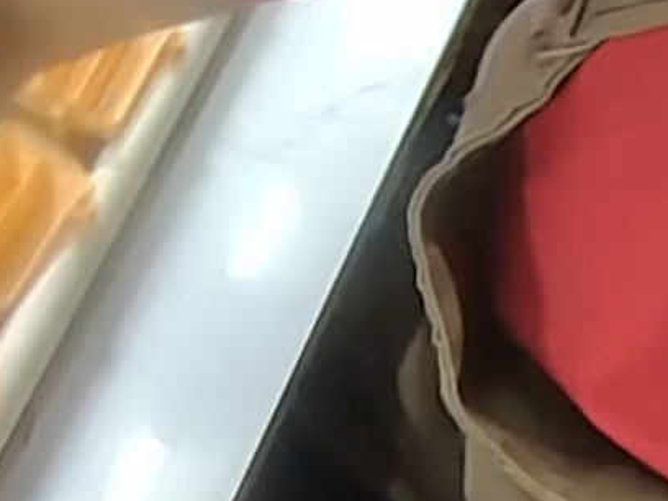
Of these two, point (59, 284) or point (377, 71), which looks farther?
point (377, 71)

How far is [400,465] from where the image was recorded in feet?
1.80

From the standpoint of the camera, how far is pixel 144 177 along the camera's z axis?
39.6cm

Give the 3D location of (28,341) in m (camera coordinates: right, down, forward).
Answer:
(-0.104, 0.031, 0.359)

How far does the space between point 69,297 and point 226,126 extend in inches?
3.79

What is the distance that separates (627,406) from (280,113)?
23.2 cm

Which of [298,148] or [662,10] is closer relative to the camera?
[662,10]

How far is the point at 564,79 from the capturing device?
23.8cm

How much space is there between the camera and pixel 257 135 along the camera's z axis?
0.43m

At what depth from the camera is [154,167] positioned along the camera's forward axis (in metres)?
0.41

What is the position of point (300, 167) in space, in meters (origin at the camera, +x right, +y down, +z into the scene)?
(-0.014, -0.034, 0.448)

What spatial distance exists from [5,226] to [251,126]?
108 mm

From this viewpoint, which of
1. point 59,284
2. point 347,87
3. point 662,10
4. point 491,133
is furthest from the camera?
point 347,87

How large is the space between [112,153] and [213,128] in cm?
4.5

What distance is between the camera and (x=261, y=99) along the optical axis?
0.42 metres

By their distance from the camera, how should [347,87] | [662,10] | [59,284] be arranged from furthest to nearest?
1. [347,87]
2. [59,284]
3. [662,10]

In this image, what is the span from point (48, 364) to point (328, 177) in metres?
0.15

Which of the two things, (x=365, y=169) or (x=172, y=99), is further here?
(x=365, y=169)

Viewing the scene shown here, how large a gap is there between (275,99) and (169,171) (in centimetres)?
5.2

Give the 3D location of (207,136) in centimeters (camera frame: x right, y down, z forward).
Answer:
(-4.9, -4.4, 41.8)

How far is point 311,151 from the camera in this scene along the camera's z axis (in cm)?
44.8

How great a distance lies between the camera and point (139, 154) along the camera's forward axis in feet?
1.29

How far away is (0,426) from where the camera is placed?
351 mm
